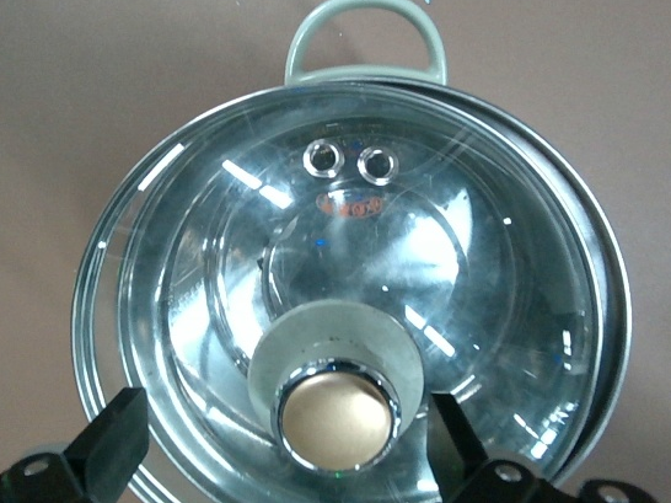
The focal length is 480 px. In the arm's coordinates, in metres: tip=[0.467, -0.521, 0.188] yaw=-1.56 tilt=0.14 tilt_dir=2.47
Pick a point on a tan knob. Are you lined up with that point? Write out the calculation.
Tan knob: at (337, 417)
Going straight down, the gripper lands at: (288, 417)
Gap right in the picture ≈ 0.017 m
Gap up in the picture ≈ 0.003 m
Picture right, in the arm's axes = (cos(yaw), sin(yaw)) = (cos(-1.56), sin(-1.56)) = (0.011, -1.000)
Picture up, in the arm's axes = (-sin(yaw), cos(yaw)) = (1.000, 0.011)
Move = gap right * picture right + gap up * picture up = 0.017 * (0.011, -1.000) + 0.003 * (1.000, 0.011) = (0.003, -0.017) m
New position = tip + move = (0.467, -0.521) + (0.003, -0.017) = (0.470, -0.538) m
Distance to move = sqrt(0.003^2 + (-0.017)^2) = 0.017 m
Lined up (within 0.02 m)? 0.017 < 0.02, so yes
